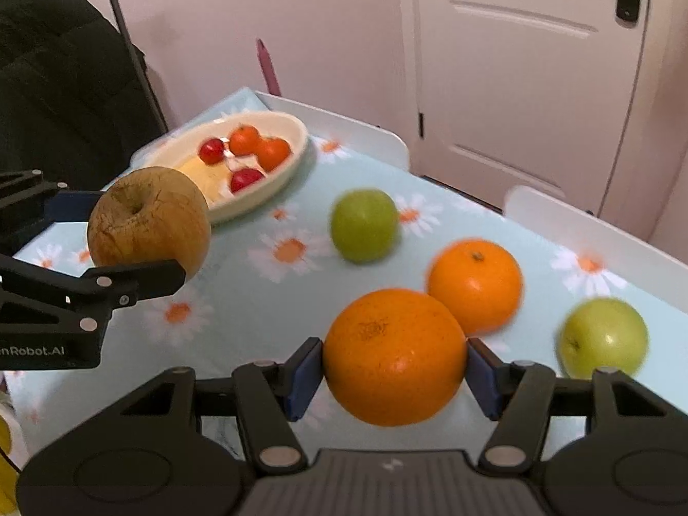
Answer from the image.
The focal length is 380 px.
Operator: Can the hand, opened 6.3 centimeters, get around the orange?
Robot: yes
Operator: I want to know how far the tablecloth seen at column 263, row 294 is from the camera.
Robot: roughly 27.0 centimeters
